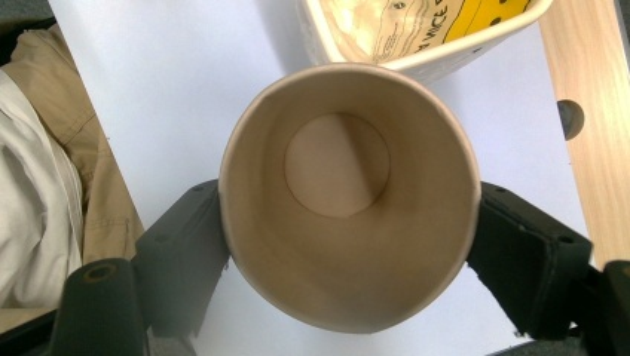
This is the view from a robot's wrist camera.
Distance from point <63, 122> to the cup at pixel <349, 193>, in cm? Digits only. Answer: 46.8
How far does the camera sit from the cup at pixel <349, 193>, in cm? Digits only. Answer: 16.3
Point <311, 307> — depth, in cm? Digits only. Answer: 8.3
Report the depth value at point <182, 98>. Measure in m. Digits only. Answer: 0.352
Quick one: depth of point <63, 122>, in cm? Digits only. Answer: 44.3
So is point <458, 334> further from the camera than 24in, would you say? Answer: No.
